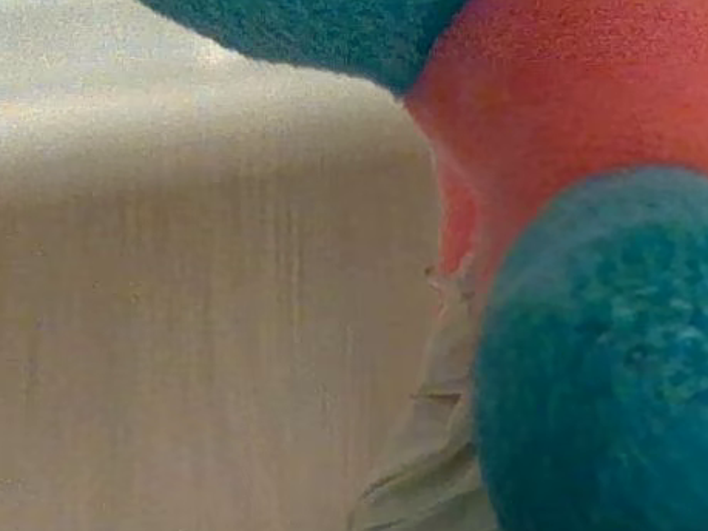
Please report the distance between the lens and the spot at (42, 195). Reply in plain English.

The estimated depth of the spot at (42, 195) from the camera is 39.5 cm.

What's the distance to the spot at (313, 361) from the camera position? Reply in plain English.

The scene depth at the spot at (313, 361) is 41.1 cm.

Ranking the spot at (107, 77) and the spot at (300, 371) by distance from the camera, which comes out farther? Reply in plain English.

As for the spot at (107, 77) and the spot at (300, 371), the farther away is the spot at (300, 371).

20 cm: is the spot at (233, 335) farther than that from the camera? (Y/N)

Y.

